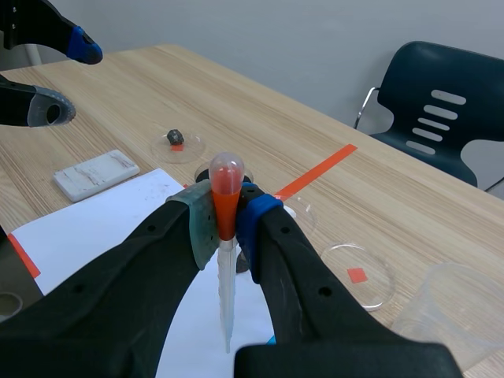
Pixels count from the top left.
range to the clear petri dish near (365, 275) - 38cm
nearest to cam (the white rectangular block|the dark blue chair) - the white rectangular block
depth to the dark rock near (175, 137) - 53cm
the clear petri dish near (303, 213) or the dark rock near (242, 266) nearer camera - the dark rock
